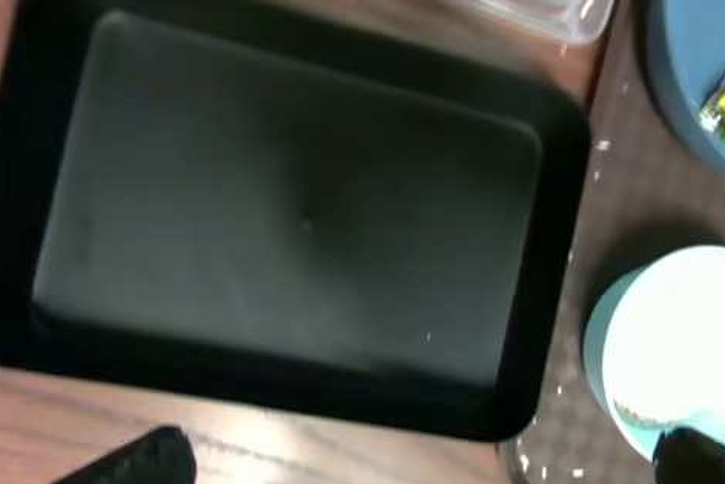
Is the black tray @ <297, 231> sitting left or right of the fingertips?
left
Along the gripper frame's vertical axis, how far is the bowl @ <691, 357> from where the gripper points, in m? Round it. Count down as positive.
0.11
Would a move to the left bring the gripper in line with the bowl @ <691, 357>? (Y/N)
N
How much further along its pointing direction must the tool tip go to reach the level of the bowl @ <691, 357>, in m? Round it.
0.18
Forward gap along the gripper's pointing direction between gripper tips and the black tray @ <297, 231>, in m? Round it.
0.18
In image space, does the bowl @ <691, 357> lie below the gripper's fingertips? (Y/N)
N
